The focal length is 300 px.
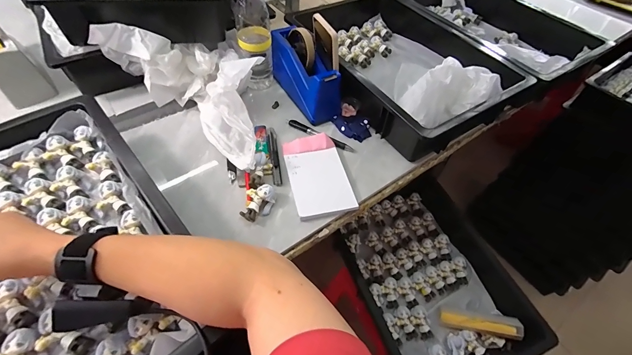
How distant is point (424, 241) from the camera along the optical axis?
2.348ft

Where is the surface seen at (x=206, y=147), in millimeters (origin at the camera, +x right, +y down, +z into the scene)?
(-196, -54, 541)

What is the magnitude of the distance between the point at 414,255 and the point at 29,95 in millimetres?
914

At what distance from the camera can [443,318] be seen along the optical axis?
1.971ft

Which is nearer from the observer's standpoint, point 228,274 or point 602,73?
point 228,274

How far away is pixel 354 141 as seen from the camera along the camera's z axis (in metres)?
0.567

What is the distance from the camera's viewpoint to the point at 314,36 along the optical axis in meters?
0.546

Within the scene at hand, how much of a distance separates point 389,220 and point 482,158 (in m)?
0.702

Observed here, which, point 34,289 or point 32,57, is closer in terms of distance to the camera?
point 34,289

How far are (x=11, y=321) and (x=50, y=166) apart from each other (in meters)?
0.243

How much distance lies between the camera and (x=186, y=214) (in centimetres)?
46.0

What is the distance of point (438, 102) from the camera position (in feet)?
1.667

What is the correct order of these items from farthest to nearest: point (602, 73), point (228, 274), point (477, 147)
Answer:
1. point (477, 147)
2. point (602, 73)
3. point (228, 274)

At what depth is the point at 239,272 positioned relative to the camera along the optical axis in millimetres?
258

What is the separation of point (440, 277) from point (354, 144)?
14.12 inches

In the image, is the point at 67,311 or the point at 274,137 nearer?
the point at 67,311

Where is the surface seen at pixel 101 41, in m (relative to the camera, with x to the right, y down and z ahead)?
(-0.362, -0.229, 0.510)

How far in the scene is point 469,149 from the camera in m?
1.267

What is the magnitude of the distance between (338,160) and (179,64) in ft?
1.160

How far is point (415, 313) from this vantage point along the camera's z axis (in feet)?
2.030

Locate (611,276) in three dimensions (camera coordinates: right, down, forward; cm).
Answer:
(124.3, 41.5, 127.2)

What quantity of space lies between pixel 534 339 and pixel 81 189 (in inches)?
30.74

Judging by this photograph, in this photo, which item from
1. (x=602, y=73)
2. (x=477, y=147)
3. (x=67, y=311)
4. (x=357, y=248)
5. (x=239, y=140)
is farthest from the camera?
(x=477, y=147)
